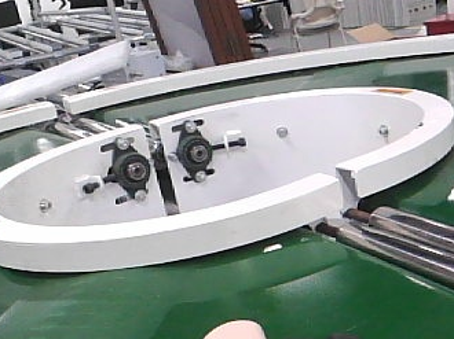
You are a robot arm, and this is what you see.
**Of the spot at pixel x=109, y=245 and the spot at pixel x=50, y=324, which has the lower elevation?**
The spot at pixel x=50, y=324

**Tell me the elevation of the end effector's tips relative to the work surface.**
17.6 centimetres

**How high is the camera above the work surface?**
24.5 centimetres

